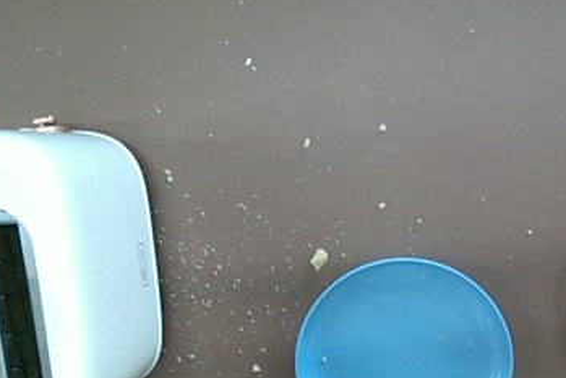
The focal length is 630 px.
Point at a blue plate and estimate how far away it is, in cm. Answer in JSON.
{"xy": [403, 362], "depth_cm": 58.8}
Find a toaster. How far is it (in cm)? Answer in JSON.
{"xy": [42, 205], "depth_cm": 41.1}
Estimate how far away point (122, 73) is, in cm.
55.2
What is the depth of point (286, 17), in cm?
54.4
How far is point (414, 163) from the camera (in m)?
0.563
